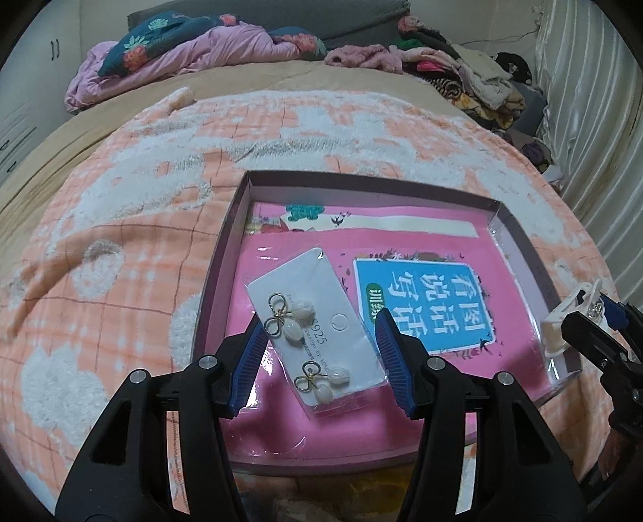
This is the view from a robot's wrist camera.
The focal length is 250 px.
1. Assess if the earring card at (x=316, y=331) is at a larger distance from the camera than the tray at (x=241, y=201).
No
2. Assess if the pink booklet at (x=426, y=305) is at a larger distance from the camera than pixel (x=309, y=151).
No
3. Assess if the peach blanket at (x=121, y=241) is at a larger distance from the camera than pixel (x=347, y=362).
Yes
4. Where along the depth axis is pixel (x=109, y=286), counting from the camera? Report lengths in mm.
The depth is 159 mm.
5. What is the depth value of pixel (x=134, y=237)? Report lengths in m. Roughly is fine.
It's 0.18 m away.
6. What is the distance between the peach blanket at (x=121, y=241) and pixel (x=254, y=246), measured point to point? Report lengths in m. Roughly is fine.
Close to 0.14 m.
